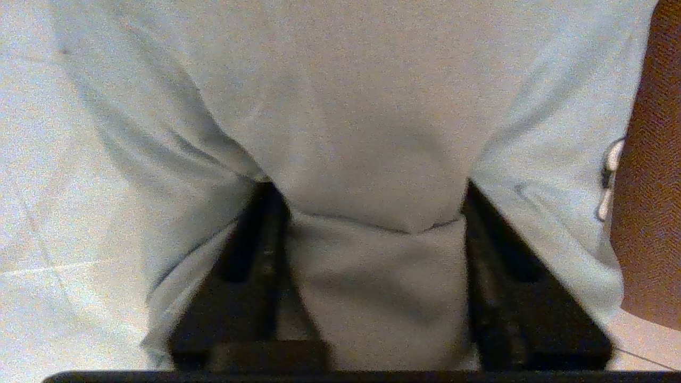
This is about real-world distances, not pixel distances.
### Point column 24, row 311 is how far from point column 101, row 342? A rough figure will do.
0.04 meters

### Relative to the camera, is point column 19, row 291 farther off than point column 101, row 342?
no

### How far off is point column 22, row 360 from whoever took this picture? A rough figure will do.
0.16 meters

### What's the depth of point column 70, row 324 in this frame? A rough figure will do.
0.17 meters

